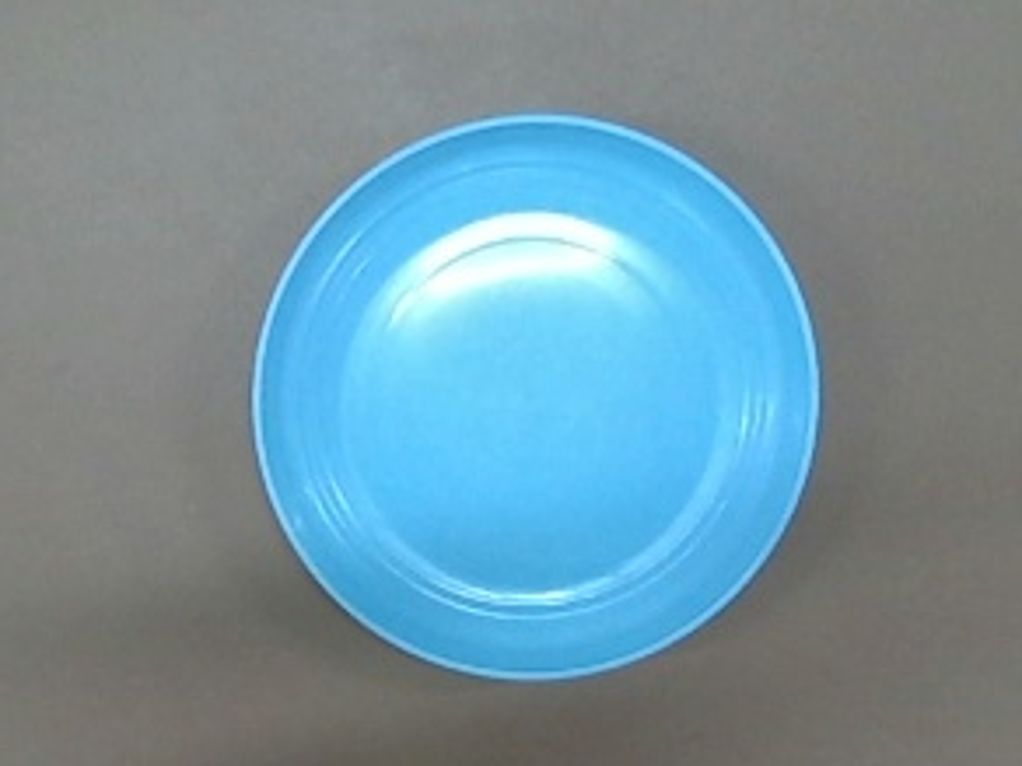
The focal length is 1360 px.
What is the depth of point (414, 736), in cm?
51.7
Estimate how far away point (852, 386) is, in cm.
49.9
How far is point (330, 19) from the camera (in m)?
0.474
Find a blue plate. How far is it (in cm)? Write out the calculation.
Pixel: (533, 396)
Opposite edges: (253, 396), (817, 396)
Size in the image = 817 - 253 = 564 px
Real size ~ 19.8 cm
Distance = focal length * real size / size in the image = 1360 * 19.8 / 564 = 47.7 cm
